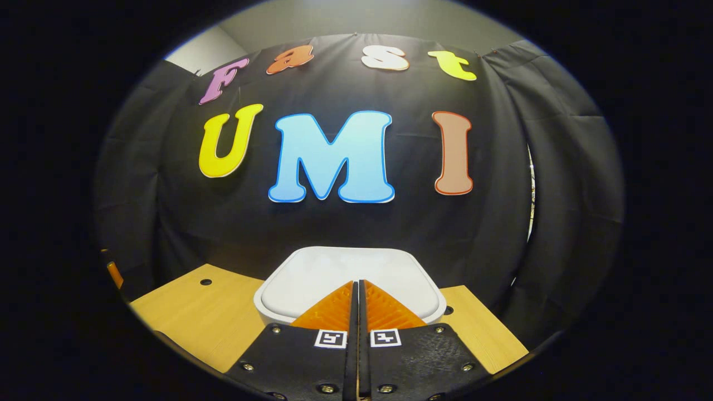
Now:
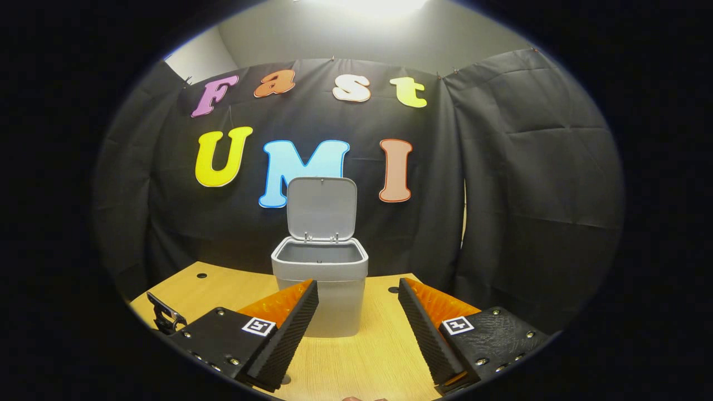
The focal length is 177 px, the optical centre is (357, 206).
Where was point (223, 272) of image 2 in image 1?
[232, 279]
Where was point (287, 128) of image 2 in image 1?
[306, 101]
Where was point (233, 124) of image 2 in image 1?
[242, 104]
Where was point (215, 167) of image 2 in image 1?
[219, 153]
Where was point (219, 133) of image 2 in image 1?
[226, 116]
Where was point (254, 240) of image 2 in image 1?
[267, 241]
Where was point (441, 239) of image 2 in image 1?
[504, 244]
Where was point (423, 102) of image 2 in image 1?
[472, 76]
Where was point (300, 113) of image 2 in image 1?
[322, 84]
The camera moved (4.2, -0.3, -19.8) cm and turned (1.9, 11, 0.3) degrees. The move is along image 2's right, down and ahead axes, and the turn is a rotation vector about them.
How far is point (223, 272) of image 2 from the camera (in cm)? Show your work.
Same point in image 1: (232, 279)
Lens distortion: too large to triangulate
Depth: about 58.4 cm
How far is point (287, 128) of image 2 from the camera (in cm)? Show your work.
Same point in image 1: (306, 101)
Lens distortion: too large to triangulate
Depth: about 63.4 cm
